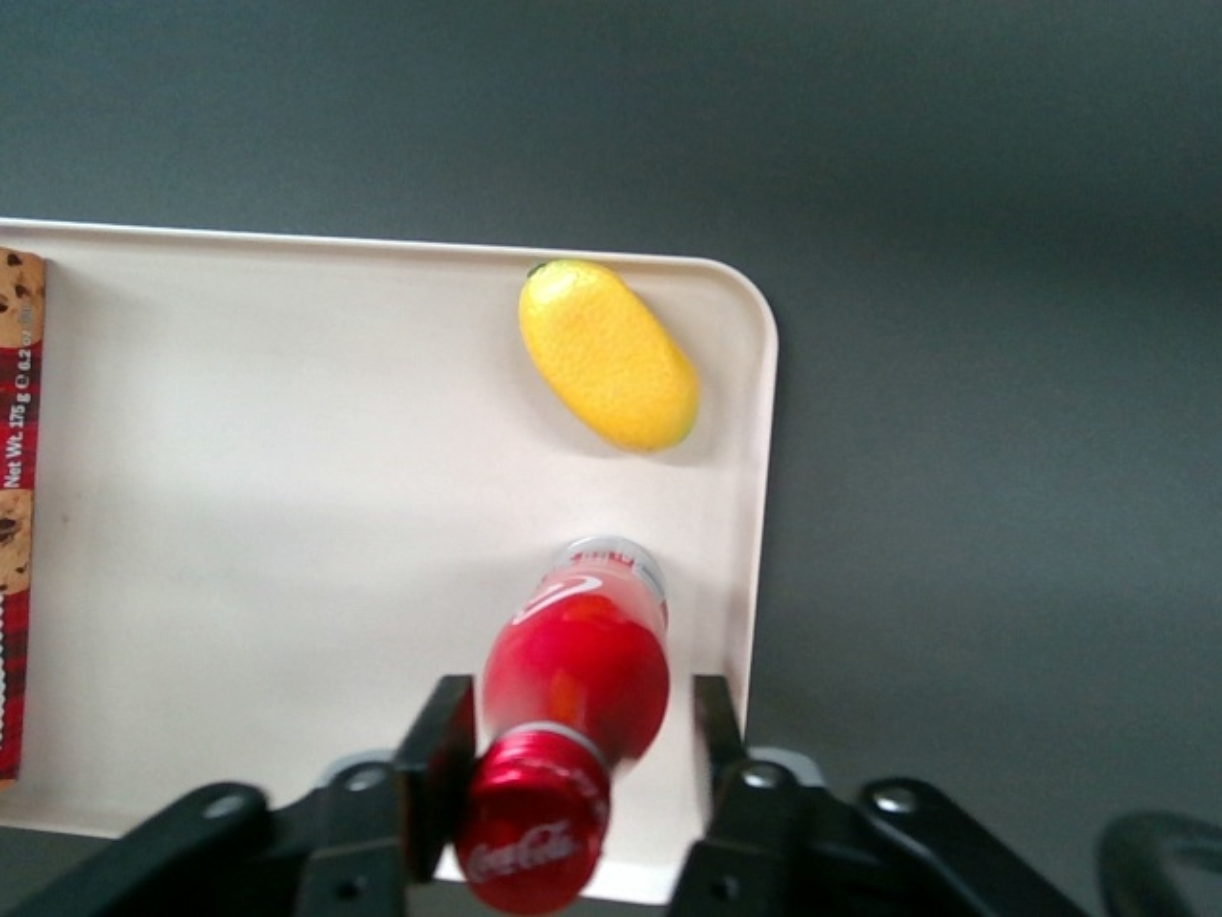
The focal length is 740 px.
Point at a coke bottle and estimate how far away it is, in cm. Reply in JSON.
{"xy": [573, 688], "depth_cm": 15.7}
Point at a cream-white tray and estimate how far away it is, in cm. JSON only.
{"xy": [287, 478], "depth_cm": 32.1}
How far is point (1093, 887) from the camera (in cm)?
30.5
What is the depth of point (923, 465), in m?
0.303
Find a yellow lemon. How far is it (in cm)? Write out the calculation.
Location: (608, 356)
Edges: (532, 271), (680, 441)
Span in the image = sqrt((680 - 532)^2 + (441 - 271)^2) = 225 px
Physical span ≈ 8.3 cm
Depth = focal length * physical span / span in the image = 740 * 8.3 / 225 = 27.3 cm
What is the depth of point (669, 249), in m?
0.307
